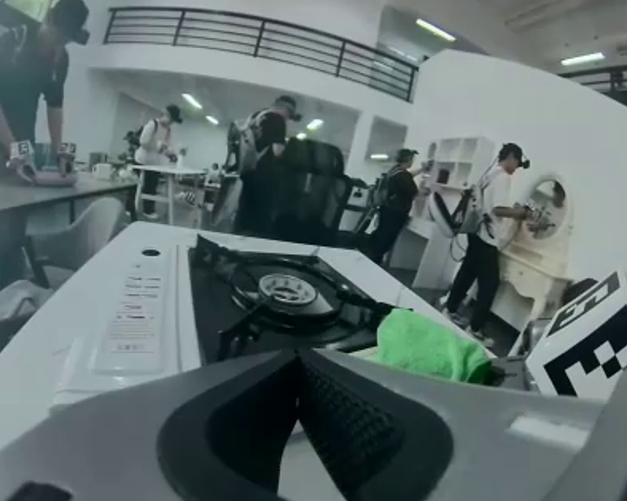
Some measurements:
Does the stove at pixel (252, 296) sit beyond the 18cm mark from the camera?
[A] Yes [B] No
A
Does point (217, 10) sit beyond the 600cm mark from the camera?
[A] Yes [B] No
B
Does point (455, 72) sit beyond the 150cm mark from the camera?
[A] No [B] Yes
B
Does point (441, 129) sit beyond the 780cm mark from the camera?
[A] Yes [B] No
B
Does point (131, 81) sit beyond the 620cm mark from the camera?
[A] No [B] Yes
A
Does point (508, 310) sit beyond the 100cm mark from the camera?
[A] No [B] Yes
B
